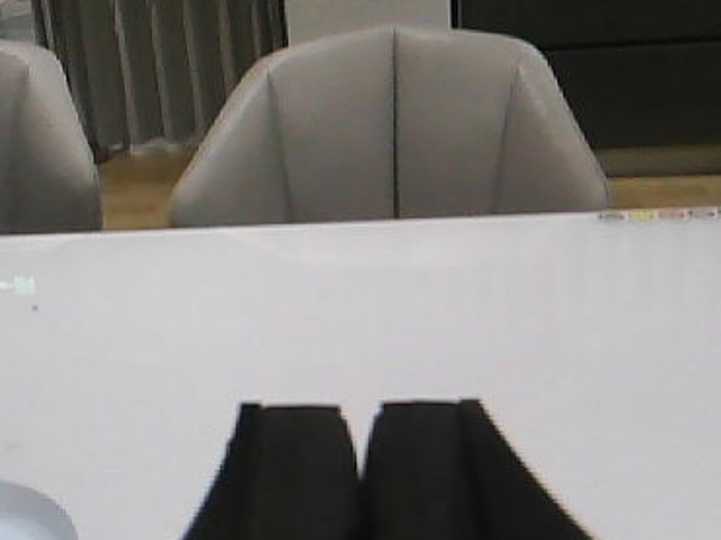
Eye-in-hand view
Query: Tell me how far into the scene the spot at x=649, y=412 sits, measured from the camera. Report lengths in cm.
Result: Maybe 59.8 cm.
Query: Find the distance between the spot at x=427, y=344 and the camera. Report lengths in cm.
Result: It's 70.2 cm away.
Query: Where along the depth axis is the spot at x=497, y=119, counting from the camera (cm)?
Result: Looks like 106.3 cm.
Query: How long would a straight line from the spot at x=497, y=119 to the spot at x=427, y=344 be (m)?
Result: Close to 0.436 m.
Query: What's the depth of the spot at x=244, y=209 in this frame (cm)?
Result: Approximately 107.7 cm.
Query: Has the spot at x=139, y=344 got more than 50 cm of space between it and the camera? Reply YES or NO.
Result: YES.
